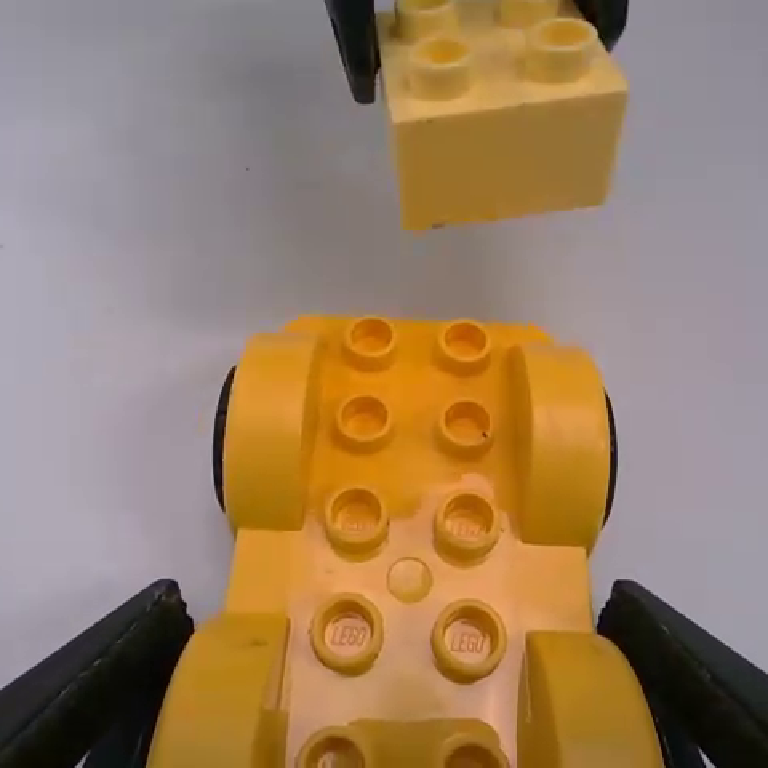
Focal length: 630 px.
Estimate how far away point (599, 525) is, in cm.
9.0
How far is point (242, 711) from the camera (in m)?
0.07
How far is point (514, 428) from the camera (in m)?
0.10
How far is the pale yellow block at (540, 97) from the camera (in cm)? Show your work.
Actual span ~ 3.1 cm
Opposite edges: (389, 118), (626, 86)
Apparent span = sqrt((626 - 389)**2 + (118 - 86)**2) = 239 px
Depth = focal length * actual span / apparent span = 630 * 3.1 / 239 = 8.2 cm
